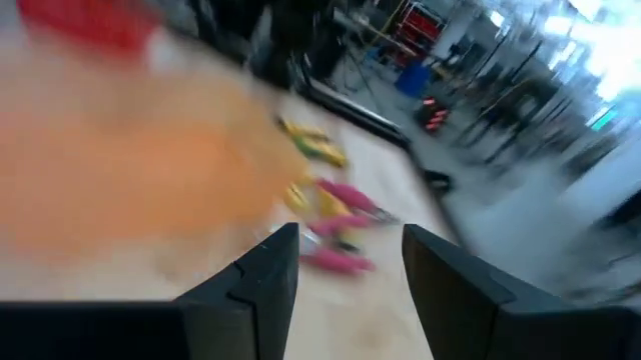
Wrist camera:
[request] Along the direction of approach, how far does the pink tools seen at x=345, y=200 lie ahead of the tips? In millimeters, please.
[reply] Still 283 mm.
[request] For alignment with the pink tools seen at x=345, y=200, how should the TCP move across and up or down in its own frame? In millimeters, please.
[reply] Move the gripper 19 mm to the right and 113 mm down.
